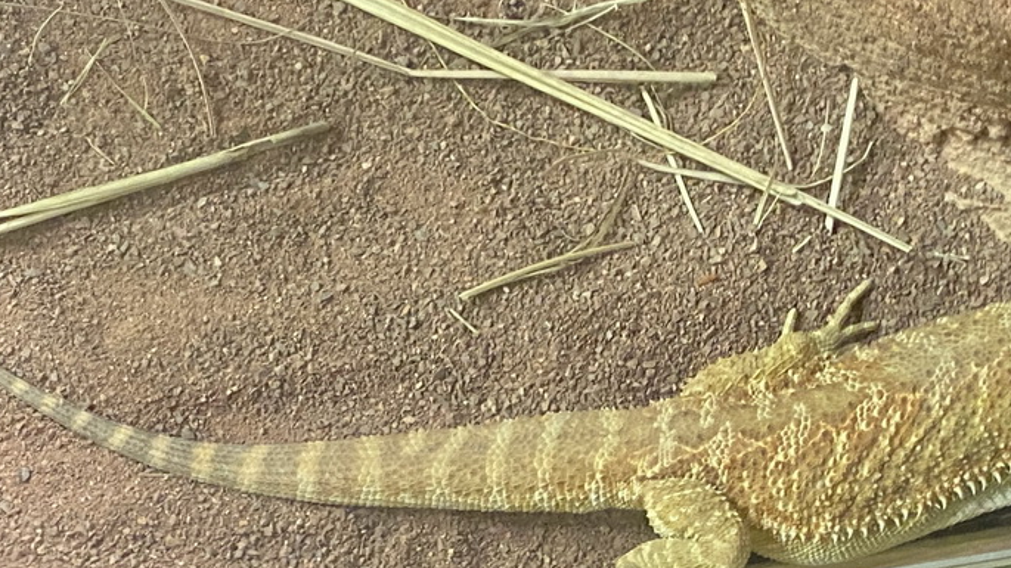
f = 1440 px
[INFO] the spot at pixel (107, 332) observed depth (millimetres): 399
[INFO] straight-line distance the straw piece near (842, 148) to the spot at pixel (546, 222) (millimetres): 93
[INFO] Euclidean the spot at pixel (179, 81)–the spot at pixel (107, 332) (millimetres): 72
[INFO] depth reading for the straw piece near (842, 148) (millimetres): 436
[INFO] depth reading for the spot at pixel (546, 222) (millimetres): 423
